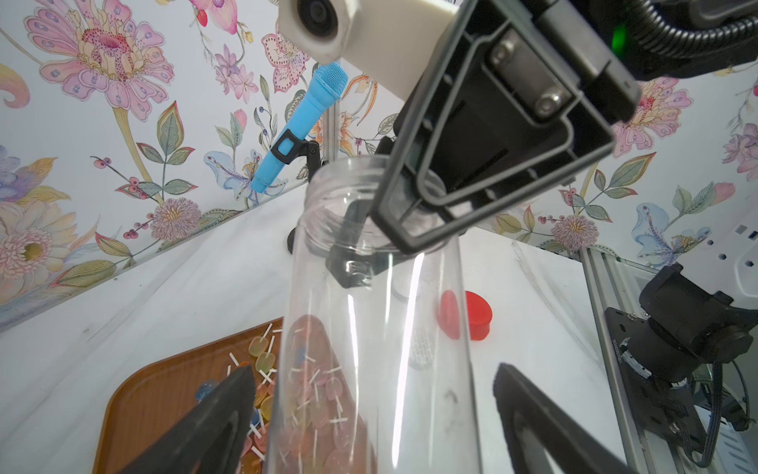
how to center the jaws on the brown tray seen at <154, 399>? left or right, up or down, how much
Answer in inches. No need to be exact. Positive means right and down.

-9, +8

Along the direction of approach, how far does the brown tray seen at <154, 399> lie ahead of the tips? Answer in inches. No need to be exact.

5

